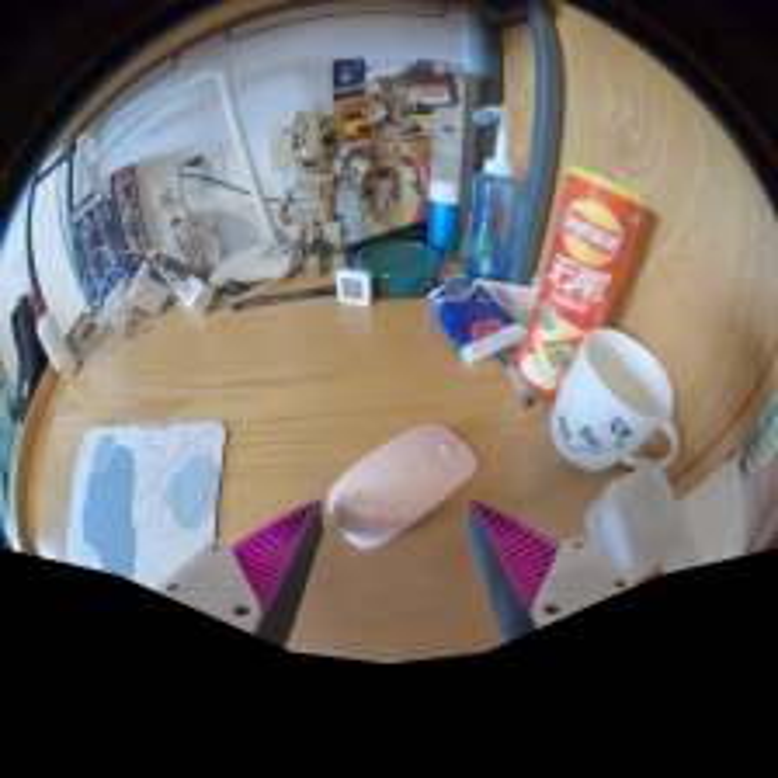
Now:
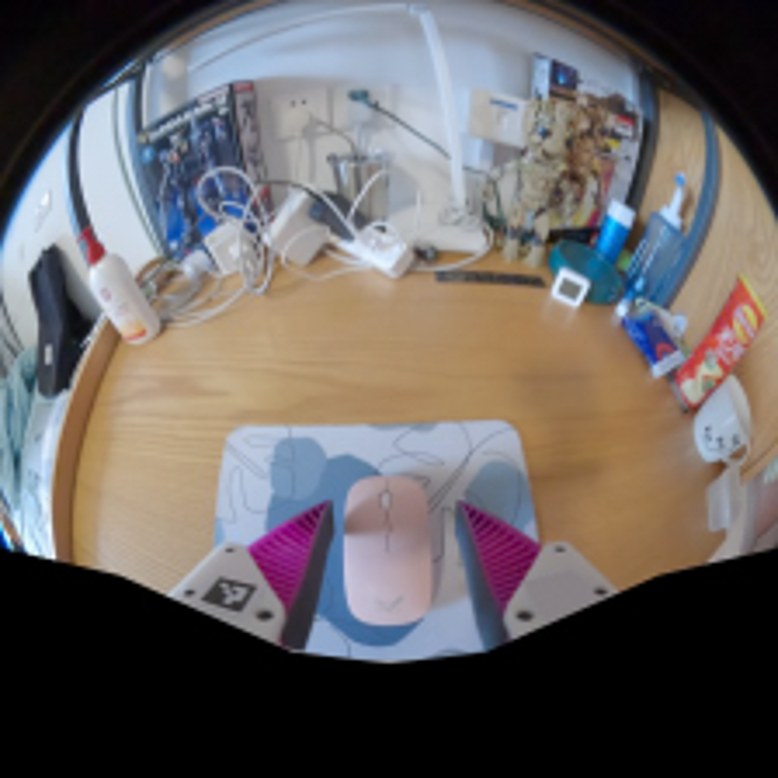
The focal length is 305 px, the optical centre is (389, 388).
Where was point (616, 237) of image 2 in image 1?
[447, 221]
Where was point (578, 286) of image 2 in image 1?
[358, 282]
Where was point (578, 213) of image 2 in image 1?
[400, 210]
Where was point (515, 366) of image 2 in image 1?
[254, 373]
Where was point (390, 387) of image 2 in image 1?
[159, 399]
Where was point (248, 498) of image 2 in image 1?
[83, 472]
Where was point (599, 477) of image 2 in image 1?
[307, 484]
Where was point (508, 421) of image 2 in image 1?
[224, 423]
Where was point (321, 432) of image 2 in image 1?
[118, 431]
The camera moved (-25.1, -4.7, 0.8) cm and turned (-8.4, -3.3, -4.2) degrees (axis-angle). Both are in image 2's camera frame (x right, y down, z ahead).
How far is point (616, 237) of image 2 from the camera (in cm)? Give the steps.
Match in image 1: (447, 221)
Lens distortion: too large to triangulate
Depth by eye ≈ 34.3 cm
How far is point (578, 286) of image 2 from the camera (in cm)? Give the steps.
Match in image 1: (358, 282)
Lens distortion: too large to triangulate
Depth by eye ≈ 32.2 cm
